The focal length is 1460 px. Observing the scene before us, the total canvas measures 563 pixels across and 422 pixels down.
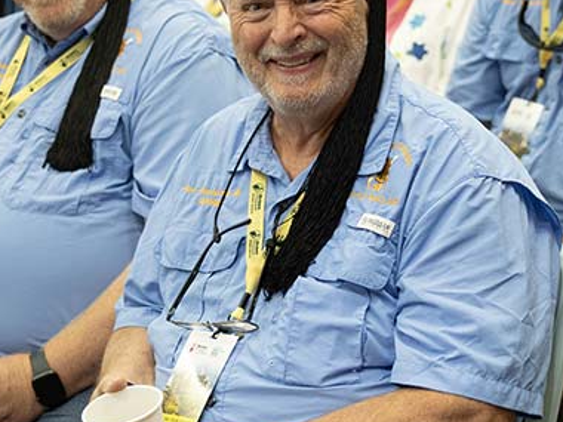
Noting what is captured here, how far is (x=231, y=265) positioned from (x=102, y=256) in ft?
1.84

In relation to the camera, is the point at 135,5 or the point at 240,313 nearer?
the point at 240,313

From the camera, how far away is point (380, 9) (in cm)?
217

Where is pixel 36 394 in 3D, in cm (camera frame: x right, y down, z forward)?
(-42, 32, 255)

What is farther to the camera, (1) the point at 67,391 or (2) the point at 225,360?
(1) the point at 67,391

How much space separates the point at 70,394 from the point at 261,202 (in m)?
0.63

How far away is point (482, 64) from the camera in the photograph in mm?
3146

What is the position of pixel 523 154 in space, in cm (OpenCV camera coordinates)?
(50, -12, 300)

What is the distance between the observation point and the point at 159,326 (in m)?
2.23

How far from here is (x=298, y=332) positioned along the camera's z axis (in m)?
2.04

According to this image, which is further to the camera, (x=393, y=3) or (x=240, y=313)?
(x=393, y=3)

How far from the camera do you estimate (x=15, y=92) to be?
2.86 metres

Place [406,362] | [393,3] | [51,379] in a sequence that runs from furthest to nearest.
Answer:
[393,3]
[51,379]
[406,362]

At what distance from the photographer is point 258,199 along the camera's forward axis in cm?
217

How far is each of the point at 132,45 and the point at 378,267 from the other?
37.1 inches

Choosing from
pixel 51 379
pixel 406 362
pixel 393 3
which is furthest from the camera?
pixel 393 3

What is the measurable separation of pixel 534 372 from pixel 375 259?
260mm

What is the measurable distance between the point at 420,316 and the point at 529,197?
23 centimetres

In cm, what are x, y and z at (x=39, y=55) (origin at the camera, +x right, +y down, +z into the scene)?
(-48, -31, 287)

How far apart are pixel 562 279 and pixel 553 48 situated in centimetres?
104

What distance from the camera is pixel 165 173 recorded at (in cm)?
262

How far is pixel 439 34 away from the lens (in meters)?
3.55

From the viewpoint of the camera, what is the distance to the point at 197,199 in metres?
2.25
